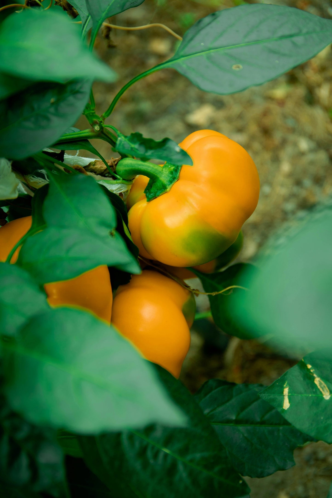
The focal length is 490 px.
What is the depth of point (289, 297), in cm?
19.1
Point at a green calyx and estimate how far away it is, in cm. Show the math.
Pixel: (153, 173)
Opposite edges: (116, 166), (174, 182)
Size in the image = sqrt((174 - 116)^2 + (182 - 166)^2) = 60 px
Actual size ≈ 3.6 cm
Distance = focal length * actual size / size in the image = 490 * 3.6 / 60 = 29.4 cm
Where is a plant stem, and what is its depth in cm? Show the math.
Pixel: (128, 86)
Opposite edges: (101, 116), (166, 60)
Size in the image = sqrt((166 - 101)^2 + (116 - 60)^2) = 86 px
Actual size ≈ 5.0 cm
Distance = focal length * actual size / size in the image = 490 * 5.0 / 86 = 28.5 cm
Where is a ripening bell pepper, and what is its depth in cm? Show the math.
Pixel: (197, 203)
Opposite edges: (148, 258), (246, 151)
Size in the image = sqrt((246 - 148)^2 + (258 - 151)^2) = 145 px
Actual size ≈ 8.4 cm
Distance = focal length * actual size / size in the image = 490 * 8.4 / 145 = 28.4 cm
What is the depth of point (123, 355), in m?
0.17
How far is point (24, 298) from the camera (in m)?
0.20
